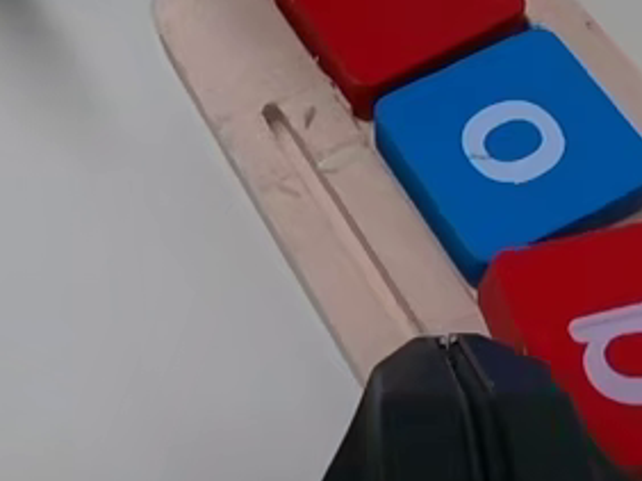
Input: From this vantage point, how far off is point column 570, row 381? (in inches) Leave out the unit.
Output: 4.6
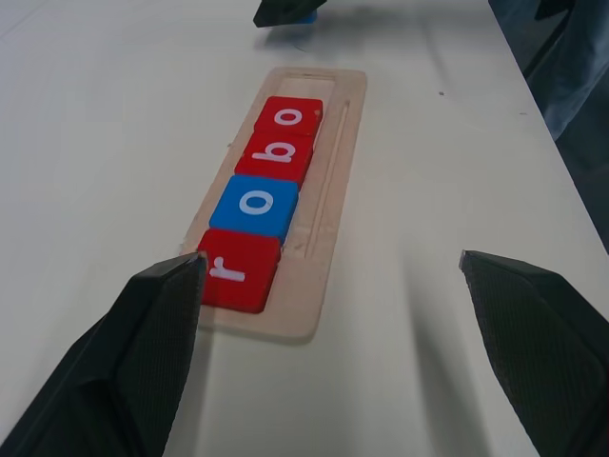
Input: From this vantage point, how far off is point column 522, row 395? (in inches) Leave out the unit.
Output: 3.0
